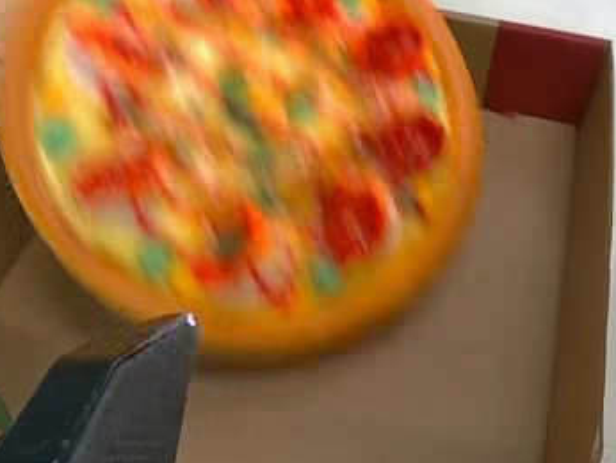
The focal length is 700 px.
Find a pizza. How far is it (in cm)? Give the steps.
Position in the image: (255, 139)
Opposite edges: (38, 20), (446, 240)
Size in pixels = √((446 - 38)² + (240 - 20)²) = 464 px
Physical size ≈ 15.3 cm
Depth = focal length × physical size / size in pixels = 700 × 15.3 / 464 = 23.1 cm
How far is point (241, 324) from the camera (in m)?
0.220
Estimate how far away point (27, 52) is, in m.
0.224
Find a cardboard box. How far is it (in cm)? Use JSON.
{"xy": [469, 403], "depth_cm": 23.8}
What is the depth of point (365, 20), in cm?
25.8
